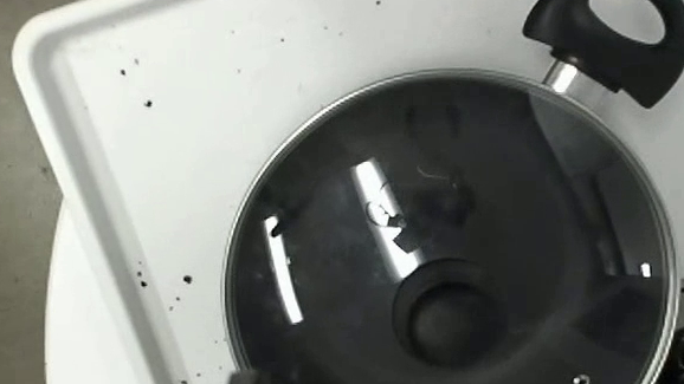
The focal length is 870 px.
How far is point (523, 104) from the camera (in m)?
0.460
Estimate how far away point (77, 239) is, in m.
0.599
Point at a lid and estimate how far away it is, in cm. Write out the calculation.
Position in the image: (450, 284)
Endpoints: (229, 316), (670, 257)
Size in the image = √((670 - 229)² + (316 - 257)²) = 445 px
Actual size ≈ 24.8 cm
Distance = focal length × actual size / size in the image = 870 × 24.8 / 445 = 48.5 cm
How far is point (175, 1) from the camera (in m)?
0.550
